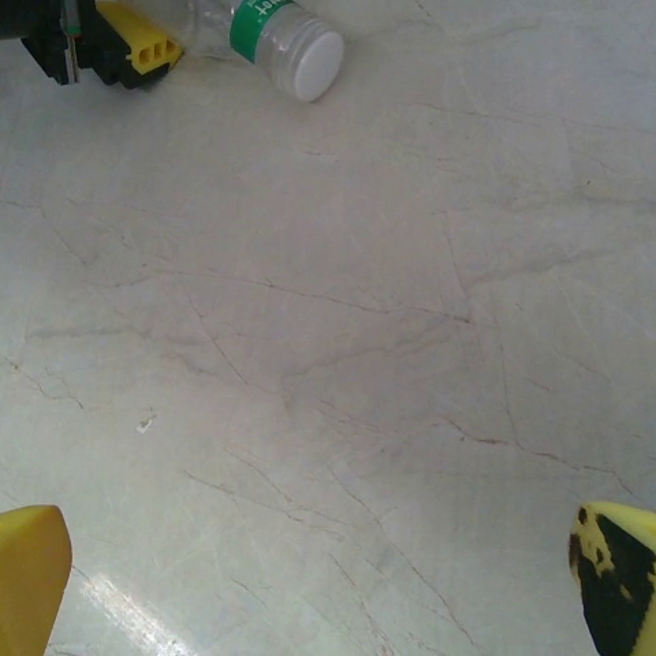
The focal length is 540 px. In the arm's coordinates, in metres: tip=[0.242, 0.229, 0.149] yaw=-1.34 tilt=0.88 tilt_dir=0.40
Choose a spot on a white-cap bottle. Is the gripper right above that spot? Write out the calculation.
White-cap bottle: pixel (278, 34)
Where the gripper would land: (387, 546)
Gap right in the picture ≈ -0.033 m
Gap up in the picture ≈ 0.235 m
Picture right, in the arm's axes = (cos(yaw), sin(yaw)) = (cos(-1.34), sin(-1.34)) = (0.229, -0.973)
Picture up, in the arm's axes = (-sin(yaw), cos(yaw)) = (0.973, 0.229)
Move = gap right * picture right + gap up * picture up = -0.033 * (0.229, -0.973) + 0.235 * (0.973, 0.229) = (0.221, 0.086) m
New position = tip + move = (0.242, 0.229) + (0.221, 0.086) = (0.463, 0.315) m
Length of the move = sqrt(0.221^2 + 0.086^2) = 0.237 m
Lined up (within 0.02 m)? 0.237 >= 0.02, so no
